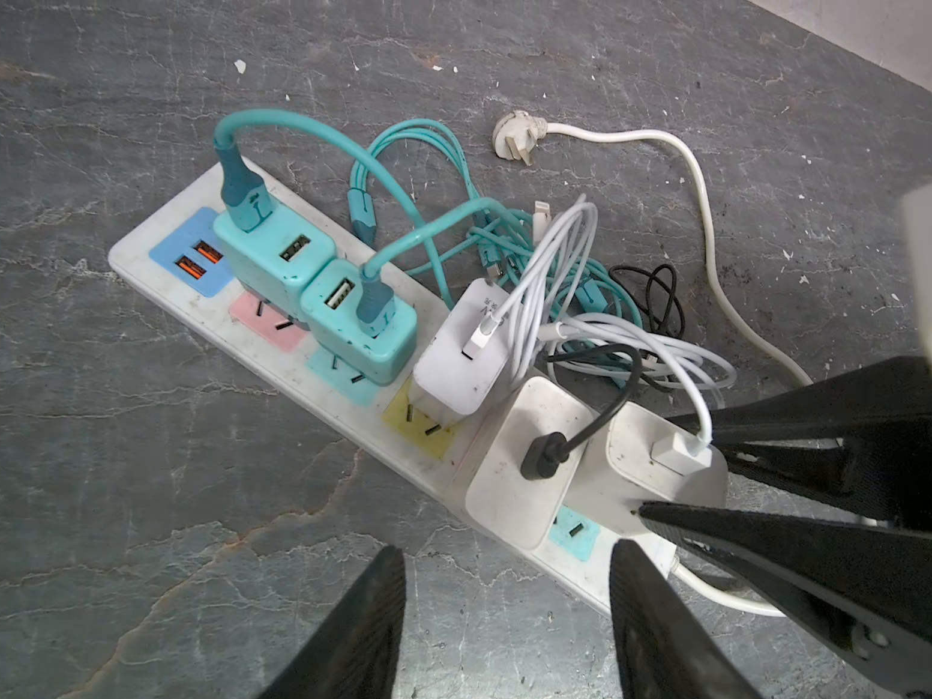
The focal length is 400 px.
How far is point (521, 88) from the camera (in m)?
0.323
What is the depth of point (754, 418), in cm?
13.3
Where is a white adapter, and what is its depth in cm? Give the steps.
Pixel: (456, 379)
Endpoints: (436, 333), (499, 375)
Span in the image = sqrt((499 - 436)^2 + (375 - 333)^2) = 76 px
Actual span ≈ 2.8 cm
Depth = focal length * actual span / span in the image = 400 * 2.8 / 76 = 14.7 cm
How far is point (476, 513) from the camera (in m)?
0.134
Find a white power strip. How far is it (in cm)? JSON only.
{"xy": [363, 411], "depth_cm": 18.8}
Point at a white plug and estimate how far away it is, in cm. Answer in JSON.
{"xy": [520, 128], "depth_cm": 27.7}
